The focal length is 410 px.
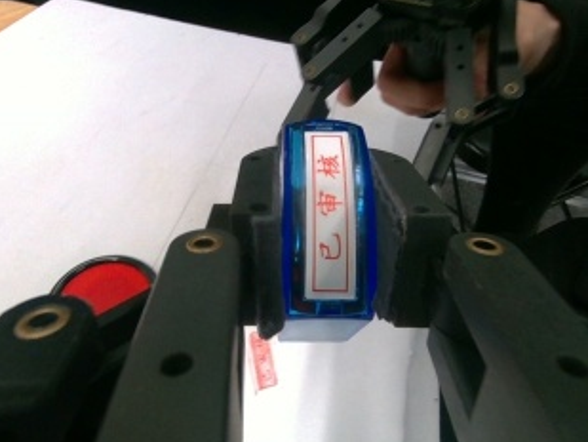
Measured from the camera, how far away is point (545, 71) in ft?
0.822

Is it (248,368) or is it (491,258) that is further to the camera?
(248,368)

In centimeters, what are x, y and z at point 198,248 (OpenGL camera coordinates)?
(-1.8, -0.5, -7.9)

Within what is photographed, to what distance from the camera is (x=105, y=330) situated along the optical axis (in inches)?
2.82

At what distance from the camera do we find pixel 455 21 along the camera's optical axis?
0.192 meters

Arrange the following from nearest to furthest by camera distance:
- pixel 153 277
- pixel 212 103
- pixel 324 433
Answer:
pixel 324 433, pixel 153 277, pixel 212 103

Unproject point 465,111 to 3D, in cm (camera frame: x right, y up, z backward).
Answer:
(7.6, 4.9, -18.4)

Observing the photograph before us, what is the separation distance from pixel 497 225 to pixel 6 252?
46.2cm

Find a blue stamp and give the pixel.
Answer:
(324, 231)

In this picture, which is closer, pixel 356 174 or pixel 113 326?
pixel 113 326

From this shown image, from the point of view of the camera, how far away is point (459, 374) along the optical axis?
0.076 m

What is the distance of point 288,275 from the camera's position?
9.8cm

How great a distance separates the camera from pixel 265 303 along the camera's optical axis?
0.093m

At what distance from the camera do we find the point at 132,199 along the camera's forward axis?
325mm

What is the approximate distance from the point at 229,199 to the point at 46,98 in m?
0.222

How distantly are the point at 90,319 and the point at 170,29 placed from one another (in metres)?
0.531

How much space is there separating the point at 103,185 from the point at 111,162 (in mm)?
28

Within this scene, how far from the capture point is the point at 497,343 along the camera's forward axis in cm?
5.9
